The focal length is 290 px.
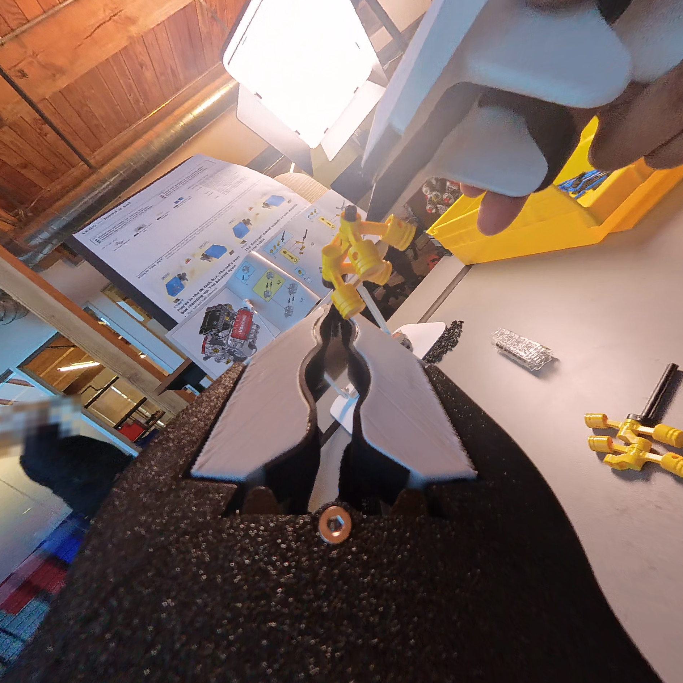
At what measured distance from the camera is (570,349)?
25.6cm

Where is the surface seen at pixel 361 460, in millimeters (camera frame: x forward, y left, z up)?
(76, -5, -31)

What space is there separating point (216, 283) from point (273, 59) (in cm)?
43.0

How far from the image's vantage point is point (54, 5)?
206.3 centimetres

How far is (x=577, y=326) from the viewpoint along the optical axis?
26.7cm

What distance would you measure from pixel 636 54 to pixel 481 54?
65mm

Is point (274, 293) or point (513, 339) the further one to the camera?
point (274, 293)

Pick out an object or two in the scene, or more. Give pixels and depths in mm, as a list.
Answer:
- bright lamp (301, 60): 540 mm
- yellow piston assembly (356, 261): 99 mm

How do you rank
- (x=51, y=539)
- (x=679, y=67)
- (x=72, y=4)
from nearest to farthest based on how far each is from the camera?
(x=679, y=67)
(x=72, y=4)
(x=51, y=539)

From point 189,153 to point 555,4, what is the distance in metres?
4.180

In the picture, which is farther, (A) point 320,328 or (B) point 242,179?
(B) point 242,179

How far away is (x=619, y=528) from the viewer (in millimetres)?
153

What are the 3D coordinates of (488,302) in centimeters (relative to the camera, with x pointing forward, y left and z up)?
(41.7, -21.0, 5.7)

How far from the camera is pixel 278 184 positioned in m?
0.495

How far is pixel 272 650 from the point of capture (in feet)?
0.129

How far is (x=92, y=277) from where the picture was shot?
3.306 meters

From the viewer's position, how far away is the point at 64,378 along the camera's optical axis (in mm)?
3814

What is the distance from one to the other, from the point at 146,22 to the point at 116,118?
1.185 m
